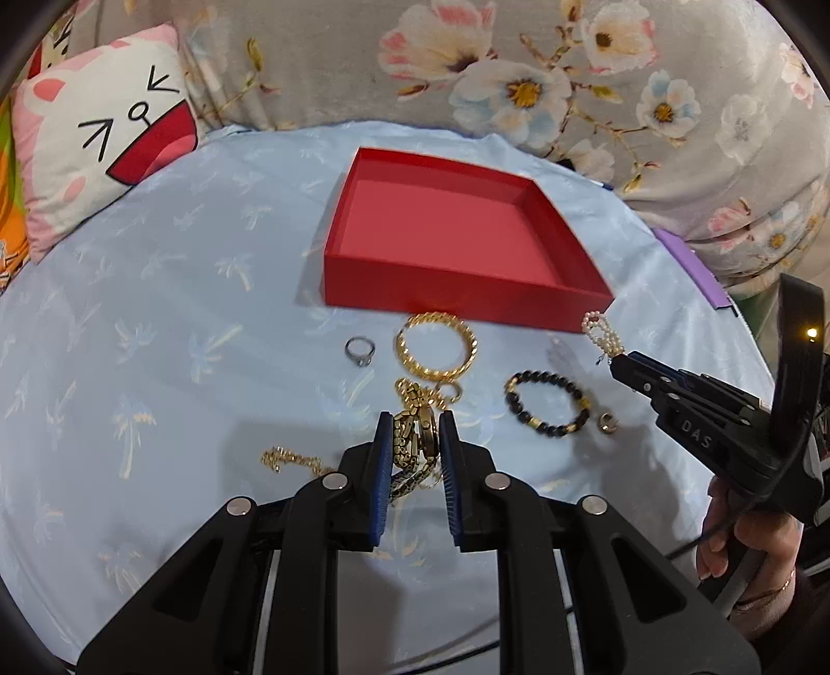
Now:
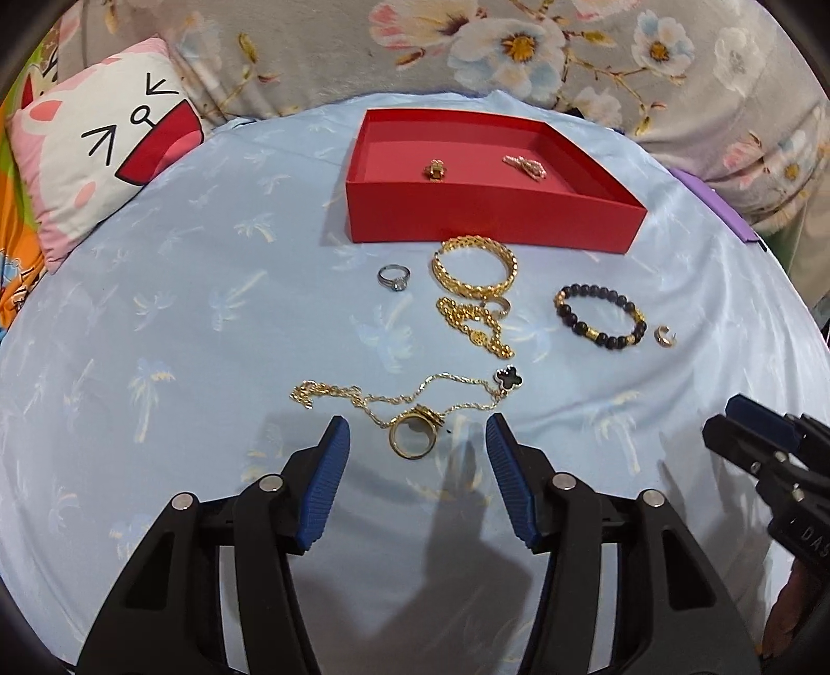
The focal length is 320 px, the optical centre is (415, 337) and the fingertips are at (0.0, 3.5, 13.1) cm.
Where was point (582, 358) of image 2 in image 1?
[521, 445]
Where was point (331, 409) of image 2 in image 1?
[295, 476]
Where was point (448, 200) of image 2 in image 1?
[420, 279]
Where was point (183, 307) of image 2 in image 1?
[163, 348]
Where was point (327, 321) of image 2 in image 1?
[295, 389]
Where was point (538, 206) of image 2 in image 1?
[505, 292]
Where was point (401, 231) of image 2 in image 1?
[373, 300]
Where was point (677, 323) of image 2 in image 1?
[622, 409]
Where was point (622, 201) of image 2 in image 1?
[589, 288]
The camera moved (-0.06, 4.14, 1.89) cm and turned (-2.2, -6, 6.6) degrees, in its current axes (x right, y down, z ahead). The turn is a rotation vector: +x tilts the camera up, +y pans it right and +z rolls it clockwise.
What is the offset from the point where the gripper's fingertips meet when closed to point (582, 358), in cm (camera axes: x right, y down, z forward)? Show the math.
In image 1: (521, 445)
Lens distortion: too large to triangulate
Depth ≈ 16.7 cm
Right of the camera ≈ 9.7 cm
Down from the camera ≈ 1.2 cm
From the fingertips = (right, down, depth) - fingertips = (9.7, 1.2, 16.7) - (0.0, 3.5, 13.1) = (9.7, -2.3, 3.6) cm
If I closed now, would that point be between the fingertips? no
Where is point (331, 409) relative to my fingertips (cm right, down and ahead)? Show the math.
In image 1: (295, 476)
Lens distortion: too large to triangulate
Depth ≈ 14.3 cm
Right of the camera ≈ -3.9 cm
Down from the camera ≈ 3.4 cm
From the fingertips = (right, down, depth) - fingertips = (-3.9, 3.4, 14.3) - (0.0, 3.5, 13.1) = (-3.9, -0.1, 1.2) cm
If I closed now, would that point be between the fingertips? maybe
